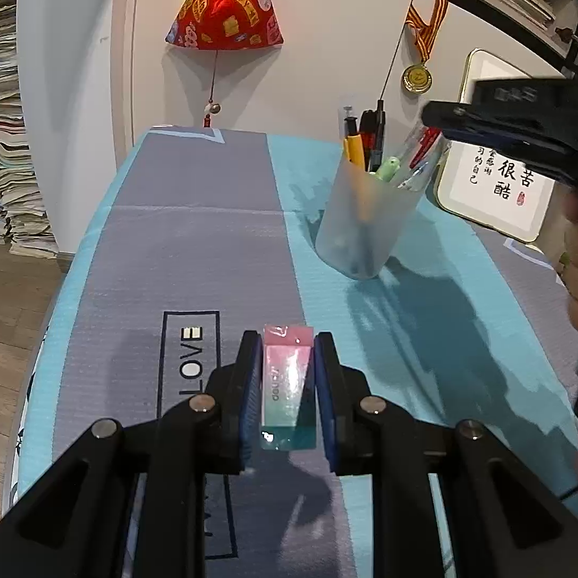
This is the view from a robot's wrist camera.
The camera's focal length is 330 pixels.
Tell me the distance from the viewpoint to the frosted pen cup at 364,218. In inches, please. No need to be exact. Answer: 9 inches.
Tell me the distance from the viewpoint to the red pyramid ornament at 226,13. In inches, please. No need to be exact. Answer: 14 inches.
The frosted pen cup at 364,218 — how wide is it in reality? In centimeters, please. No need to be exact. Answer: 6 centimeters.
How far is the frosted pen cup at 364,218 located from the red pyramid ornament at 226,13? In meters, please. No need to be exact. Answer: 0.36 meters.
